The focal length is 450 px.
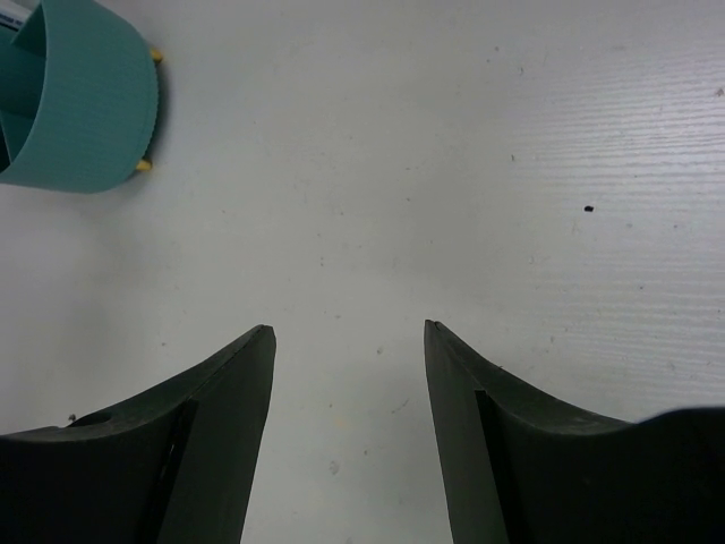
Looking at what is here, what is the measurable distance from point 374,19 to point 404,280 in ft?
0.522

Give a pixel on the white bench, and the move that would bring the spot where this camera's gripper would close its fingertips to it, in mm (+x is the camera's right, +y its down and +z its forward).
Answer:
[510, 170], offset (81, -73, 82)

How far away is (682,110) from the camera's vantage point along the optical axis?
0.642ft

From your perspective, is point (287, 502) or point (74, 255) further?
point (74, 255)

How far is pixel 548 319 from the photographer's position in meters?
0.222

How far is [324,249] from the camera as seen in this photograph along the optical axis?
0.286m

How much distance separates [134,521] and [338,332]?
21.9 centimetres

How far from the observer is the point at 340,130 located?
0.281 metres

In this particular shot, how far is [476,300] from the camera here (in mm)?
240

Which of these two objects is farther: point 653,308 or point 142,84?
point 142,84

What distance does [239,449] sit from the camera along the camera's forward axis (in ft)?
0.353

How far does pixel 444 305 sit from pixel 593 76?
13.4cm

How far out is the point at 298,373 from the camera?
0.974 ft

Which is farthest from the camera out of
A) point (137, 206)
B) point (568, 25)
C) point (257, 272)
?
point (137, 206)

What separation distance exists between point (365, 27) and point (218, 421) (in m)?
0.258

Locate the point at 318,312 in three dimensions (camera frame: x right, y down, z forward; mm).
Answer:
(-29, 24, 289)

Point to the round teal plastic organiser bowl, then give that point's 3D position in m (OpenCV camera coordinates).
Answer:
(79, 102), at (-0.186, -0.113, 0.289)

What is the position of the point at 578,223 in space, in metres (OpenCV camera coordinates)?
(0.103, -0.025, 0.216)

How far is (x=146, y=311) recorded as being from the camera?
373 mm
